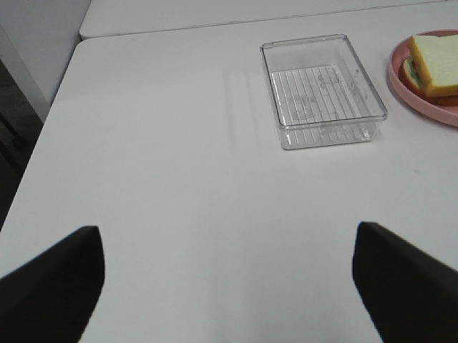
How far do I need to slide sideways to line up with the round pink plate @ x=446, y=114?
Right by 287mm
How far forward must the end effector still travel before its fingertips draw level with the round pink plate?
344mm
